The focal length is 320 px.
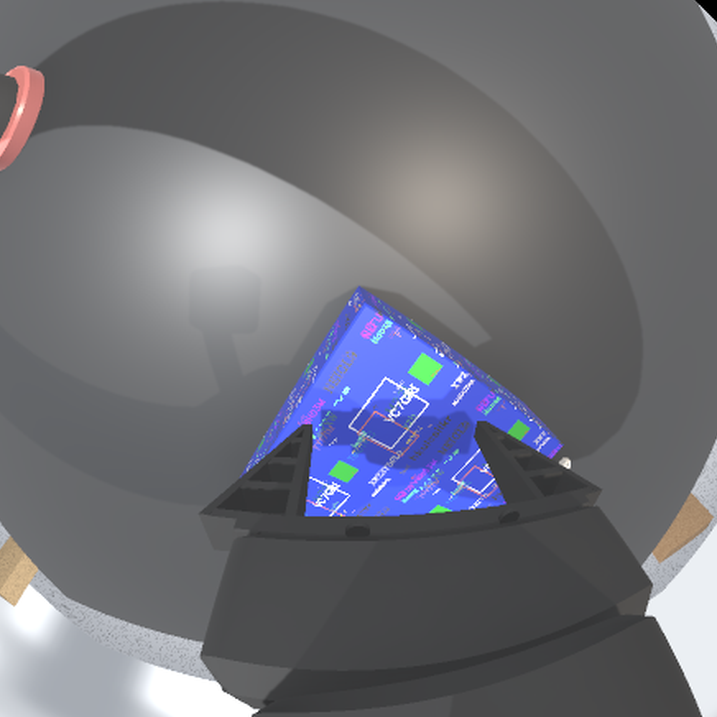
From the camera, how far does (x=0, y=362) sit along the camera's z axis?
0.157 m

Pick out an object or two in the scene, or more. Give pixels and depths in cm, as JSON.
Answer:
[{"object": "box", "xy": [397, 420], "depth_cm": 12.7}]

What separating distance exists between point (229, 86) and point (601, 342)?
0.899 feet

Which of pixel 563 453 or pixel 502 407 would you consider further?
pixel 563 453

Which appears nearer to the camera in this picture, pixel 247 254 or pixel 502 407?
pixel 502 407

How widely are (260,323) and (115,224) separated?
0.362ft

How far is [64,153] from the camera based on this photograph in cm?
11.2

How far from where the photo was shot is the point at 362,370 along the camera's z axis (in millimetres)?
119

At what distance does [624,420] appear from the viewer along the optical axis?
20.0 centimetres

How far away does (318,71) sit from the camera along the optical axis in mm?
116

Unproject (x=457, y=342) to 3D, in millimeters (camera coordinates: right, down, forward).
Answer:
(55, -9, 171)

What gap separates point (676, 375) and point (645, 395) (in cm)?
5.2

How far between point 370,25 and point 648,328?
10.72 inches

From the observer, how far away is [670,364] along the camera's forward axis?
18.5 centimetres

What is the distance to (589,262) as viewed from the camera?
15.6 cm

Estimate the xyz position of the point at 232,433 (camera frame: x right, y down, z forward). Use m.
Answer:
(-0.079, 0.047, 0.185)

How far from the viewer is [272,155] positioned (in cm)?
13.3
